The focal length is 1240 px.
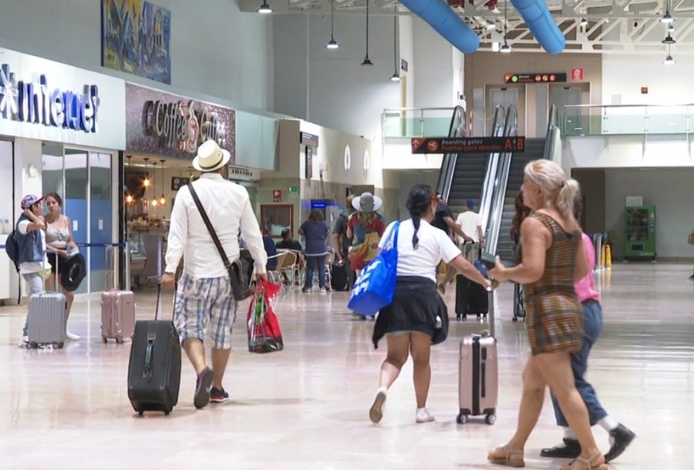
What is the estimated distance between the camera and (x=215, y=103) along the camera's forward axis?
2578 centimetres

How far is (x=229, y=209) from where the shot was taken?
25.4ft

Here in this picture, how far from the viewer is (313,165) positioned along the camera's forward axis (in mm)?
29906

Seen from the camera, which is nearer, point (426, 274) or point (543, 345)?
point (543, 345)

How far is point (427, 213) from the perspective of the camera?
722cm

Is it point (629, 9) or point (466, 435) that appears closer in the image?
point (466, 435)

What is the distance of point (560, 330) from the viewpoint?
552 cm

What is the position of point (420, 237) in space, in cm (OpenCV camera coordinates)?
(42, 1, 711)

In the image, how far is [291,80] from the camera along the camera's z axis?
34250mm

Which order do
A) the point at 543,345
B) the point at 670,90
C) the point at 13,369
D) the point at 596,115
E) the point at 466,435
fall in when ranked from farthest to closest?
1. the point at 670,90
2. the point at 596,115
3. the point at 13,369
4. the point at 466,435
5. the point at 543,345

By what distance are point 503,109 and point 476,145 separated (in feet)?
27.1

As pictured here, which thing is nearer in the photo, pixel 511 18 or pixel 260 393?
pixel 260 393

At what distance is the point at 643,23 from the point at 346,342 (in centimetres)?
2684

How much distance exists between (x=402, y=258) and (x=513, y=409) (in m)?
1.35

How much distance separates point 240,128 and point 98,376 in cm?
1765

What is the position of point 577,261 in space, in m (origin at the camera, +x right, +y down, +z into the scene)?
(1.04, 0.12, 5.62)

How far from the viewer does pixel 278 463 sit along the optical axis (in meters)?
5.88

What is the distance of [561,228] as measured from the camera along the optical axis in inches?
219

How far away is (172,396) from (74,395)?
124 cm

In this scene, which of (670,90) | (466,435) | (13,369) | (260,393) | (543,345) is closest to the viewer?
(543,345)

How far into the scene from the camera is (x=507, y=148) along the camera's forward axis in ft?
87.7

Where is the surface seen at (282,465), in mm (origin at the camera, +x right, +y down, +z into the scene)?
(-304, 1087, 5848)

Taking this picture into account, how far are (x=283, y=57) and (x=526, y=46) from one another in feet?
37.5
